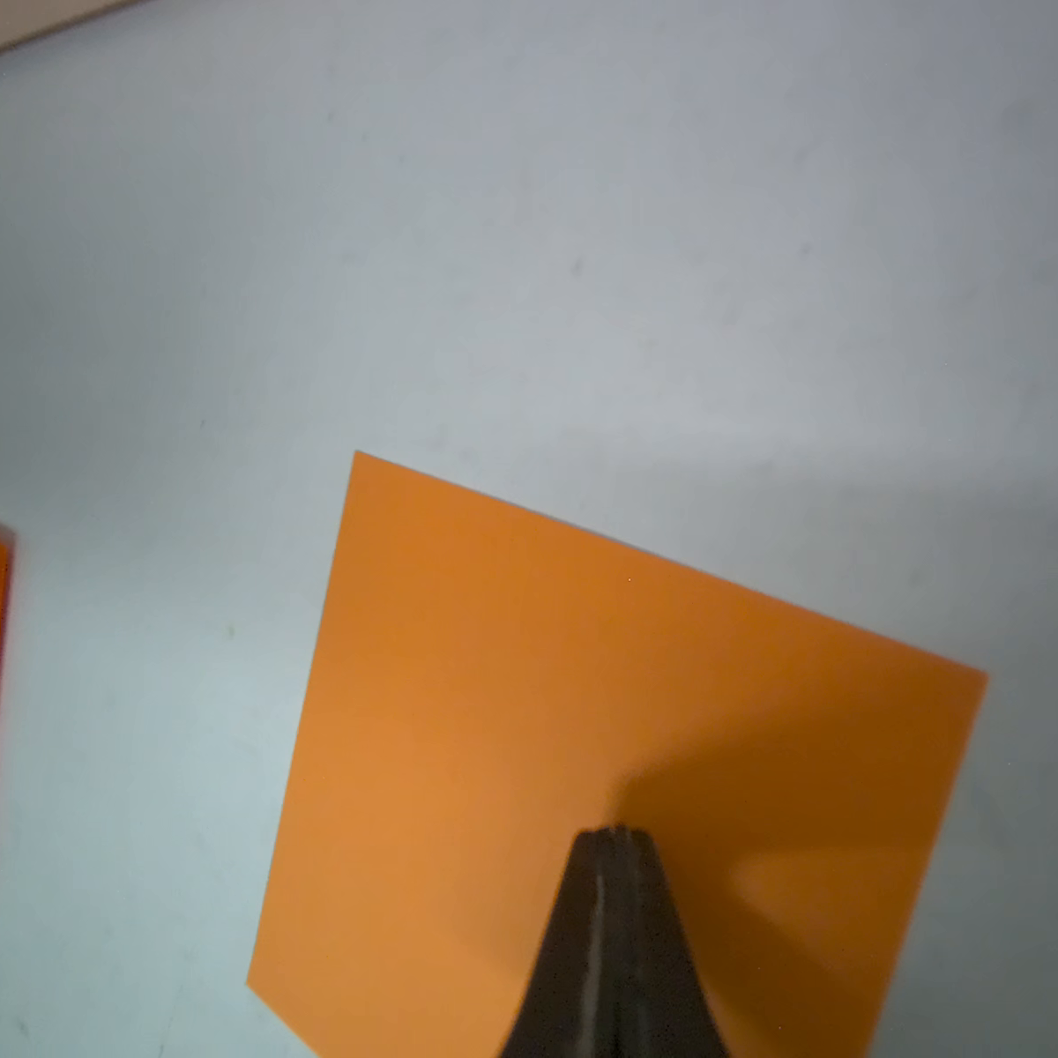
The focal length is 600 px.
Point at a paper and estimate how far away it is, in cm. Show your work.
Pixel: (551, 685)
Edges: (296, 741), (902, 937)
Size in the image = sqrt((902 - 296)^2 + (937 - 741)^2) = 637 px
True size: about 11.5 cm
Depth = focal length * true size / size in the image = 600 * 11.5 / 637 = 10.8 cm
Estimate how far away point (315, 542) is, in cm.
12.4
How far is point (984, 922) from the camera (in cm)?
7.7
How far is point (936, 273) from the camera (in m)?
0.078
